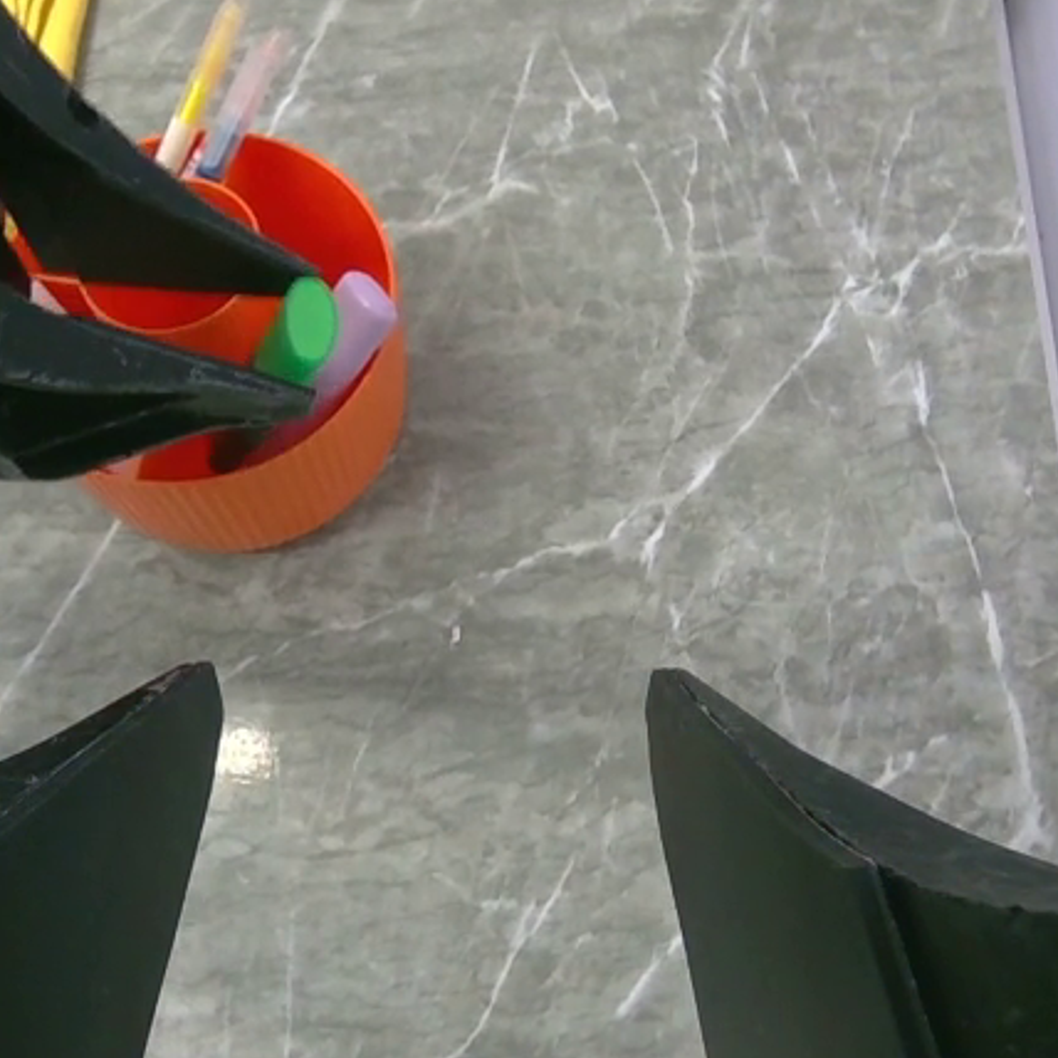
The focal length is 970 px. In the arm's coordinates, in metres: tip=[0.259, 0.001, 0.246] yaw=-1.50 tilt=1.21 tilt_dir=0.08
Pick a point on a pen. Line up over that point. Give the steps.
Pen: pixel (186, 117)
Spot straight below the gripper: (477, 820)
Gap right in the image: about -0.103 m
Gap up in the image: about 0.240 m
Image right, in the arm's axes = (cos(yaw), sin(yaw)) = (cos(-1.50), sin(-1.50)) = (0.071, -0.997)
Image up, in the arm's axes = (-sin(yaw), cos(yaw)) = (0.997, 0.071)
Move = gap right * image right + gap up * image up = -0.103 * (0.071, -0.997) + 0.240 * (0.997, 0.071) = (0.232, 0.120) m
New position = tip + move = (0.259, 0.001) + (0.232, 0.120) = (0.491, 0.121) m
Distance to move = sqrt(0.232^2 + 0.120^2) = 0.261 m
Lined up to begin with (within 0.02 m)? 0.261 >= 0.02, so no
